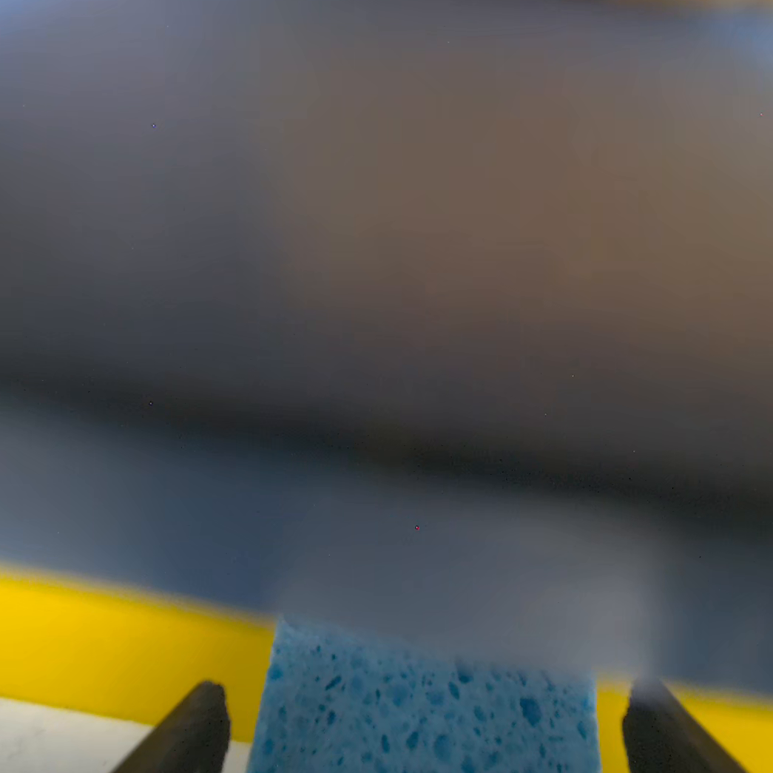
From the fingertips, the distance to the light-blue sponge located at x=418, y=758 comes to 1.9cm.
